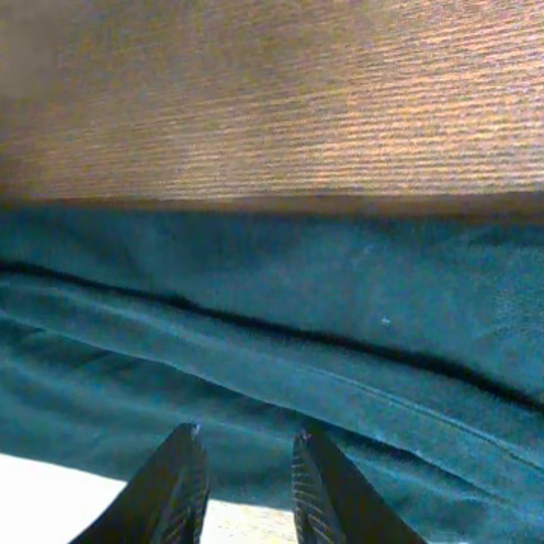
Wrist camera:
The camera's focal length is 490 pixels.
how far ahead of the gripper tips is the dark fabric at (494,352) along its axis
Options: 4 cm | 7 cm
7 cm

Is the dark fabric found on the right side of the jaws from the camera's view?
Options: No | Yes
Yes

